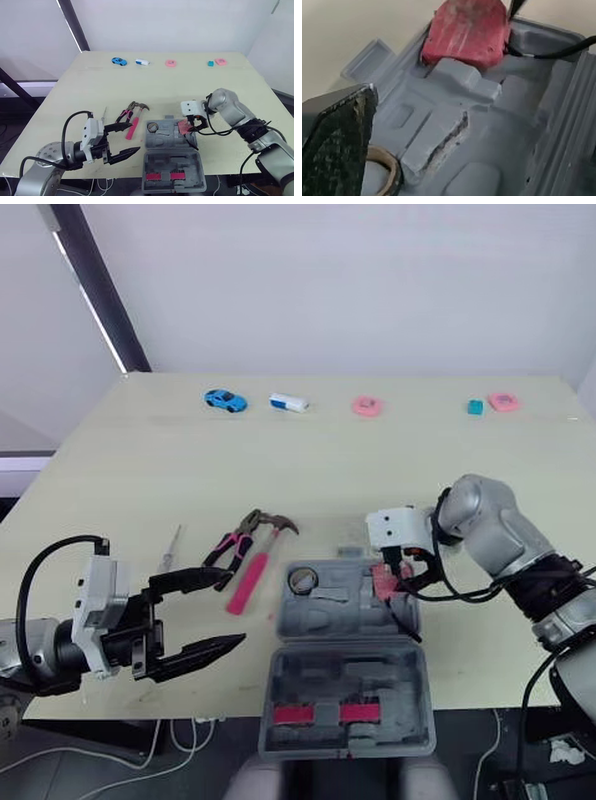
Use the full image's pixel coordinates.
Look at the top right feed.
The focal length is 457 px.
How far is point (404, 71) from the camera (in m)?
0.32
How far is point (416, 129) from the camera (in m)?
0.28
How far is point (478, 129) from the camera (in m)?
0.28
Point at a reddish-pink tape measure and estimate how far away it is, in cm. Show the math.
Location: (463, 26)
Edges: (430, 25), (508, 32)
Span in pixels = sqrt((508 - 430)^2 + (32 - 25)^2) = 78 px
Physical span ≈ 5.7 cm
Depth = focal length * physical span / span in pixels = 457 * 5.7 / 78 = 33.4 cm
